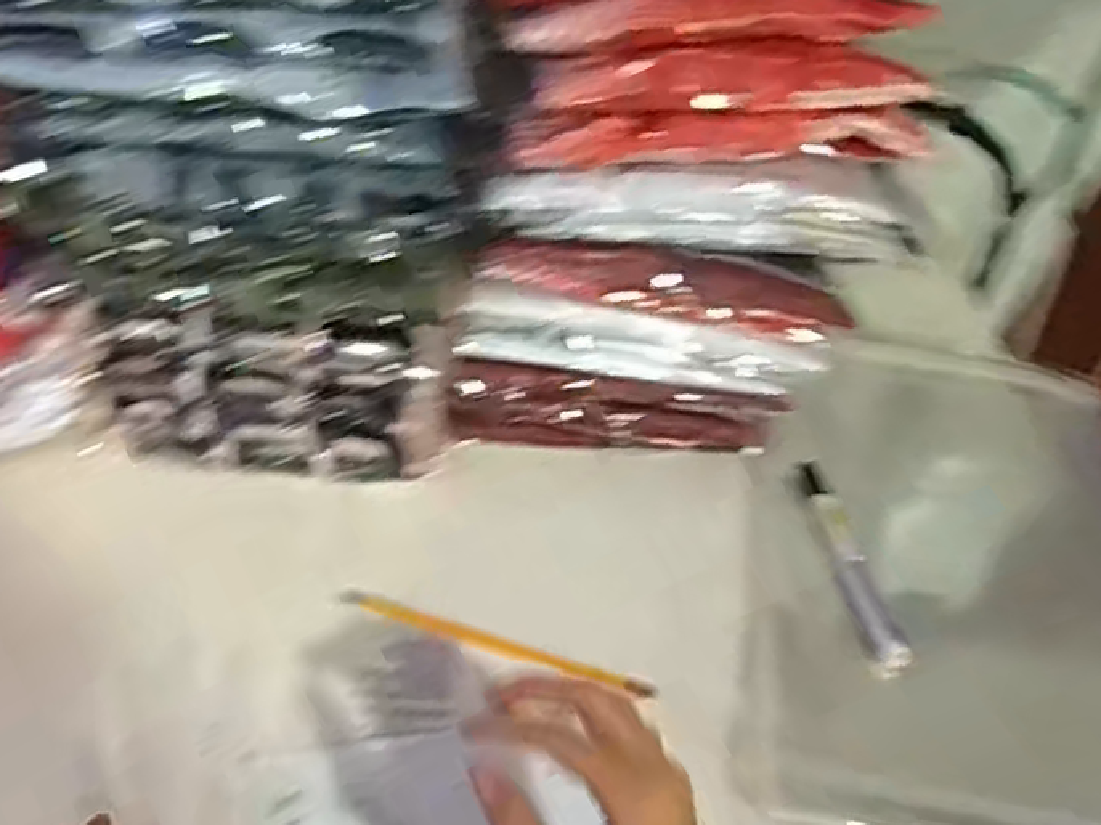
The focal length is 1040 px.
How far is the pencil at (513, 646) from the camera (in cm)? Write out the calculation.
Edge pixels: (340, 595), (655, 695)
True span across the line of sight ≈ 19.3 cm
Span in the image = √((655 − 340)² + (695 − 595)²) = 330 px
Depth = focal length × true span ÷ span in the image = 1040 × 19.3 ÷ 330 = 60.8 cm
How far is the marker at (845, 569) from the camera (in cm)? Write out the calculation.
Edge pixels: (798, 463), (898, 673)
True span across the line of sight ≈ 14.6 cm
Span in the image = √((898 − 798)² + (673 − 463)²) = 233 px
Depth = focal length × true span ÷ span in the image = 1040 × 14.6 ÷ 233 = 65.2 cm
